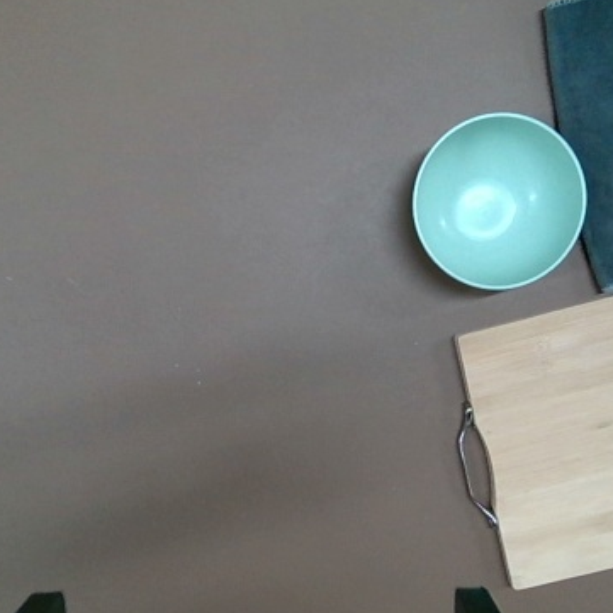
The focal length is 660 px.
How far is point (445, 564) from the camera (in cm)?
59.3
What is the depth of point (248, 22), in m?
0.54
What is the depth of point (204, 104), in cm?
54.9
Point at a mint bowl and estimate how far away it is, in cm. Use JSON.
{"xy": [500, 184], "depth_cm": 54.4}
